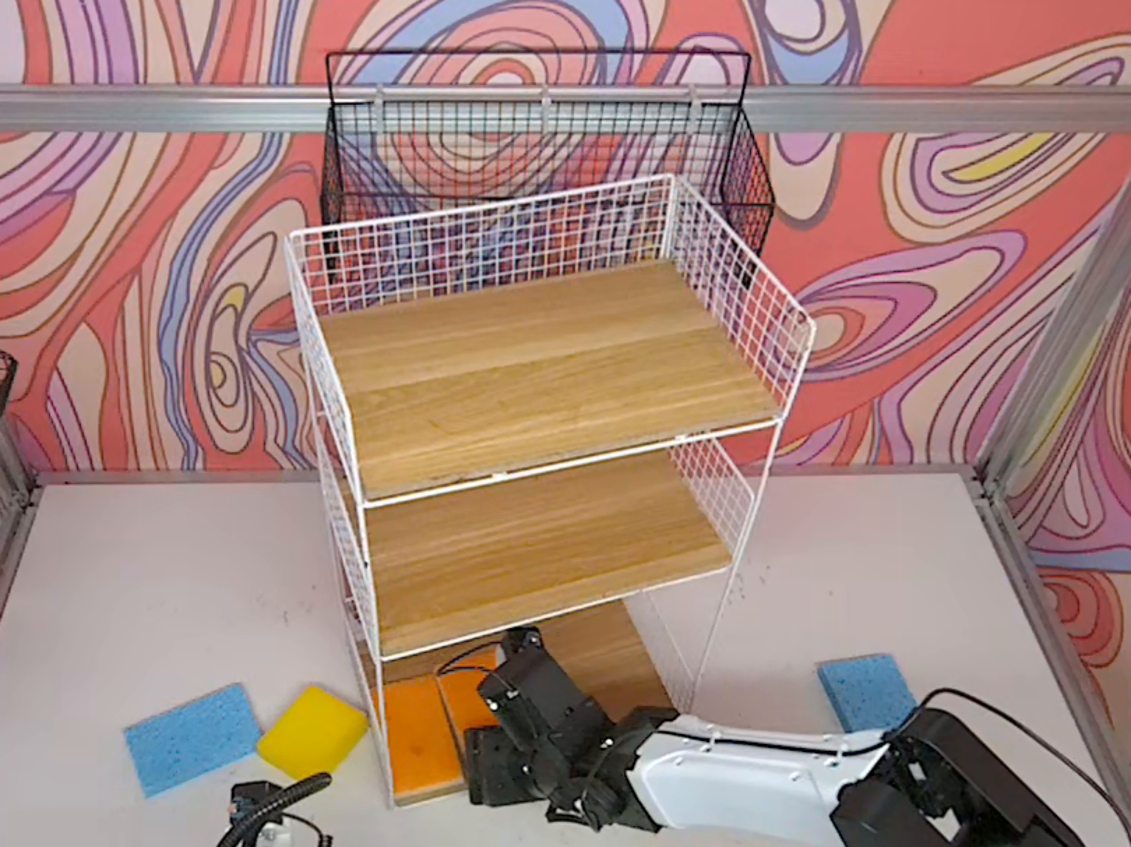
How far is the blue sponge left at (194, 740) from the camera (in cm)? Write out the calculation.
True size ≈ 11.6 cm
Endpoints: (136, 764), (252, 715)
Size in the image = sqrt((252 - 136)^2 + (764 - 715)^2) = 126 px
Focal length ≈ 1020 px
Distance = focal length * true size / size in the image = 1020 * 11.6 / 126 = 93.9 cm
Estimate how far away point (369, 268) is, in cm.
76.2
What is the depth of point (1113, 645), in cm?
106.8
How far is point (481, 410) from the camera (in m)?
0.699
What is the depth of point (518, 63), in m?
0.929
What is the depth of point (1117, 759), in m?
1.048
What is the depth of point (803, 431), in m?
1.262
